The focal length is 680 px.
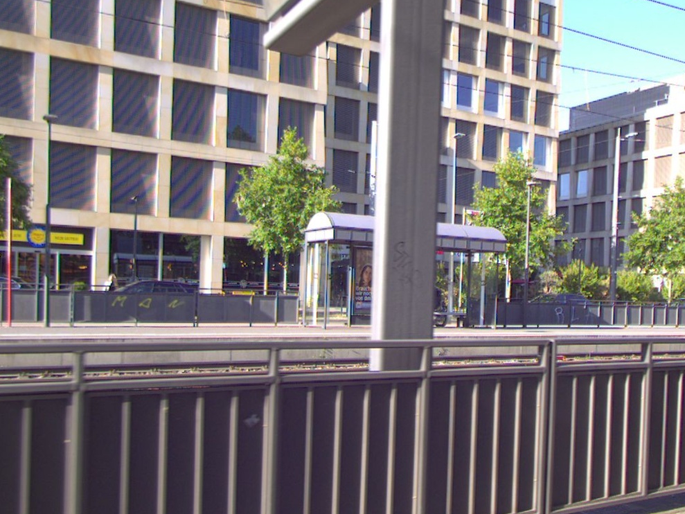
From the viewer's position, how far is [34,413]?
5446 mm

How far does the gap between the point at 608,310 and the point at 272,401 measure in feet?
68.2

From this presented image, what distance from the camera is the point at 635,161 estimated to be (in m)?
68.1

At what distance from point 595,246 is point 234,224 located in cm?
4867

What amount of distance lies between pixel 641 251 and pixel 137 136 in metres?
30.2

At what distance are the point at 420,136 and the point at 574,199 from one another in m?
76.9

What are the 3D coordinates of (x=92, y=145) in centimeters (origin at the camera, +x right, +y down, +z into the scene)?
(-1176, -505, 3389)

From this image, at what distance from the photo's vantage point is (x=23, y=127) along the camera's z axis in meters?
32.5

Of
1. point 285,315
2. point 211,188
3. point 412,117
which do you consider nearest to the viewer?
point 412,117

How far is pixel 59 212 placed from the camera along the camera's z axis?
108 ft

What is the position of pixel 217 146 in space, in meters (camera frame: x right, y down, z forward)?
(-6.36, -5.43, 36.32)

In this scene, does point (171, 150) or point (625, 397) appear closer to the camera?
point (625, 397)

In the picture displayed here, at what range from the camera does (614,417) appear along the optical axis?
3.46 meters

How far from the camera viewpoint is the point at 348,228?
17557 millimetres

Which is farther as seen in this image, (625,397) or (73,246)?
(73,246)

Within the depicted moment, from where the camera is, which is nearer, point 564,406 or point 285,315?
point 564,406

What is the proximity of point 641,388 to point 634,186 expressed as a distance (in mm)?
70364

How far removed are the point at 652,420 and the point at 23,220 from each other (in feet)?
91.6

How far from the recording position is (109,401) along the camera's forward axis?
19.6 feet

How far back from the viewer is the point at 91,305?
1664 centimetres

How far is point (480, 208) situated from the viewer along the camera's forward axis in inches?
1449

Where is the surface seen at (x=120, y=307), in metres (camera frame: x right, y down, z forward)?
(-5.31, 1.21, 16.93)

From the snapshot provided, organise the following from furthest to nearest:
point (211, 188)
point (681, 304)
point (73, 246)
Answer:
point (211, 188) > point (73, 246) > point (681, 304)
